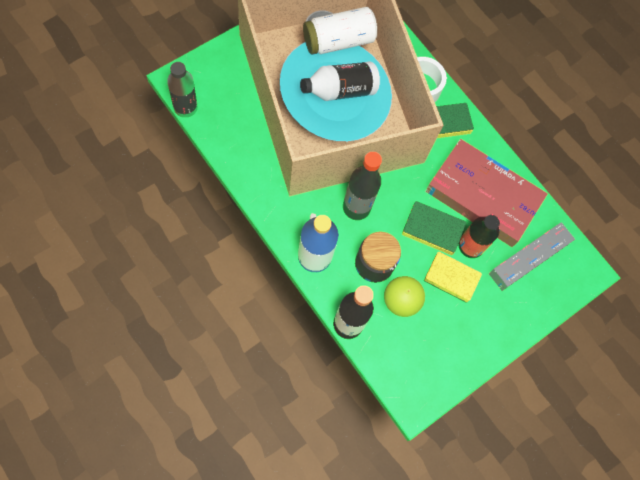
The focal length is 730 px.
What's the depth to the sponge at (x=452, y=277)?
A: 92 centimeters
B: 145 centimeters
B
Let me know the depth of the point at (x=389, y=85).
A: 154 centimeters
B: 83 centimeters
A
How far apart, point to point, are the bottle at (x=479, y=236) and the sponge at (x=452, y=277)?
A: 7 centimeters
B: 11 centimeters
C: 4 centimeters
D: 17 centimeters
B
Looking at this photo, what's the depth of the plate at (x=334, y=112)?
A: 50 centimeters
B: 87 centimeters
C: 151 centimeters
C
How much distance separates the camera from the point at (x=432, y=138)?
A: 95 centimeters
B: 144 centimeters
B
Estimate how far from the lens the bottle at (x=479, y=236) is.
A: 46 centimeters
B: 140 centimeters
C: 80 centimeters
B
